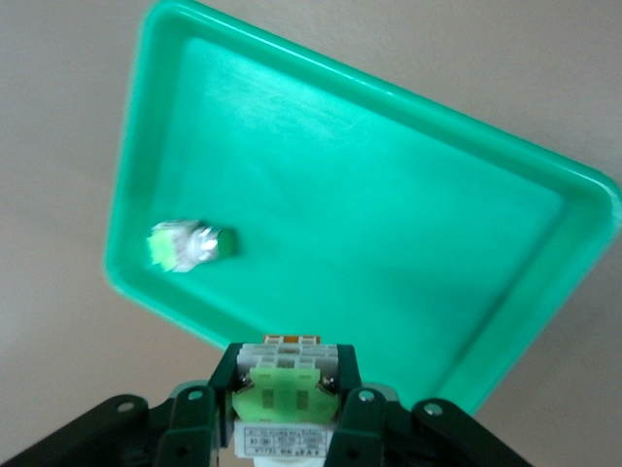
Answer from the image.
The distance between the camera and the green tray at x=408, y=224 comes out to 281 millimeters.
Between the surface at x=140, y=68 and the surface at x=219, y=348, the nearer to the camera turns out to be the surface at x=140, y=68.
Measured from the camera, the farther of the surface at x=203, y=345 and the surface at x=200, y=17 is the surface at x=203, y=345.
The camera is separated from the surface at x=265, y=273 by 328 millimeters.
